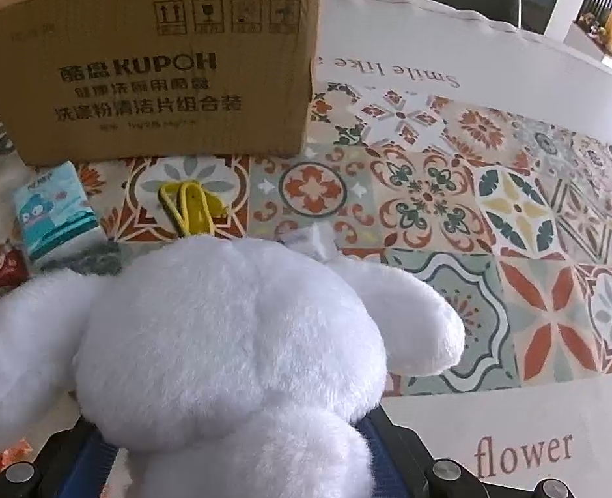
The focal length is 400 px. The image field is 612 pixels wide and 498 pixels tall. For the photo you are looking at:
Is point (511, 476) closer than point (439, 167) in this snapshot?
Yes

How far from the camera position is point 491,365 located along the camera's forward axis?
0.239 m

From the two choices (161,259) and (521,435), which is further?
(521,435)

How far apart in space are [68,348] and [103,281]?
2.0 cm

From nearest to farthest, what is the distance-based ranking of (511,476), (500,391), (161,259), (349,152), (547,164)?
1. (161,259)
2. (511,476)
3. (500,391)
4. (349,152)
5. (547,164)

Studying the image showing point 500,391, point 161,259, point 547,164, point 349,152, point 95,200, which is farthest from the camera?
point 547,164

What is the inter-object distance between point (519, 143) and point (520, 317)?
0.670 feet

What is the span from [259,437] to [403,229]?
0.776ft

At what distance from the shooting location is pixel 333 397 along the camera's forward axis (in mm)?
80

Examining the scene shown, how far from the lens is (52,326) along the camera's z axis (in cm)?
7.7

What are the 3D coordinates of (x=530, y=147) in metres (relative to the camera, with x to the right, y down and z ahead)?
(0.244, -0.110, 0.372)

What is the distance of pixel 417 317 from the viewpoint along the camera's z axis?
0.112 meters

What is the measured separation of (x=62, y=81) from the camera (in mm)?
214

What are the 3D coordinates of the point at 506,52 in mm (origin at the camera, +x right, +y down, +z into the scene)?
(313, -295, 498)

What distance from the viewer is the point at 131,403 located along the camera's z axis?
7.1 centimetres

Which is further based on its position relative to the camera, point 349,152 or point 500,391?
point 349,152

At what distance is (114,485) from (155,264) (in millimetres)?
163

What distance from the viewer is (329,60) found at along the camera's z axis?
1.308ft

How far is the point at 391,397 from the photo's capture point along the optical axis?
220mm

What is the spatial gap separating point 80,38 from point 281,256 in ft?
0.669

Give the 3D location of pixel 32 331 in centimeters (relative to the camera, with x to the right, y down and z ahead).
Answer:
(-6.0, 1.8, 7.3)

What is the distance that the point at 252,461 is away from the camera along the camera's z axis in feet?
0.215

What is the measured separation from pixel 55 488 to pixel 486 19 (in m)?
0.758
